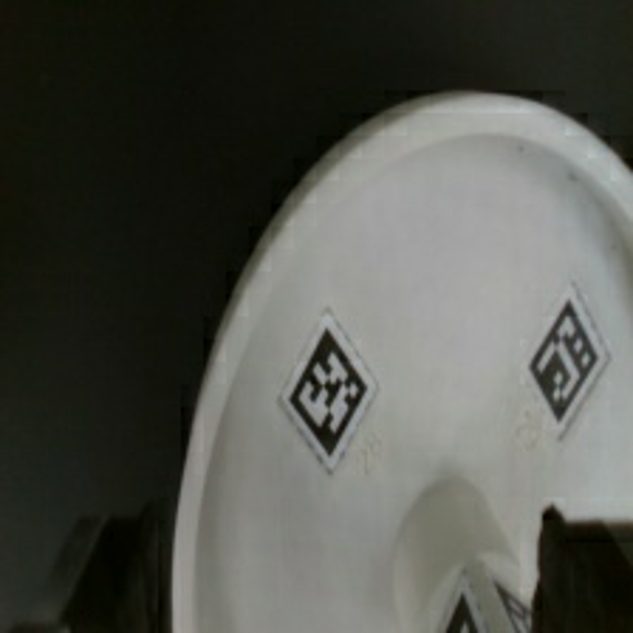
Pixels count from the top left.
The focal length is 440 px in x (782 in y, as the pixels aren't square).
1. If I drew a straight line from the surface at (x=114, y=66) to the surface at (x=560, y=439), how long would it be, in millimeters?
Straight line: 172 millimeters.
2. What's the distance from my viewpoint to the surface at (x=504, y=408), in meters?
Its depth is about 0.165 meters.
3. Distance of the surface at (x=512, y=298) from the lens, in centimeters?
I'd say 15.8 centimeters.
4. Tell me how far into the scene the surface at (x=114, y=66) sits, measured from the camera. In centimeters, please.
About 13.5 centimeters from the camera.
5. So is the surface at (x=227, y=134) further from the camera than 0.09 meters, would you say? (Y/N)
Y
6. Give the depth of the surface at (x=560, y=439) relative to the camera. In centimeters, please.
Close to 17.0 centimeters.
